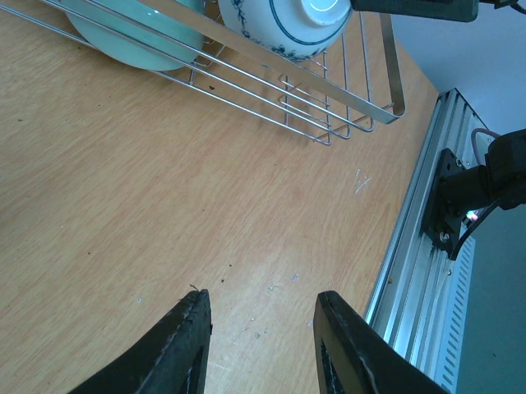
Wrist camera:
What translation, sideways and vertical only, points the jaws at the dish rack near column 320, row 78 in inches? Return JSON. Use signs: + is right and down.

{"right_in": 1.7, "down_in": -1.8}

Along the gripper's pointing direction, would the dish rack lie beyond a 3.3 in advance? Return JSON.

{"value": true}

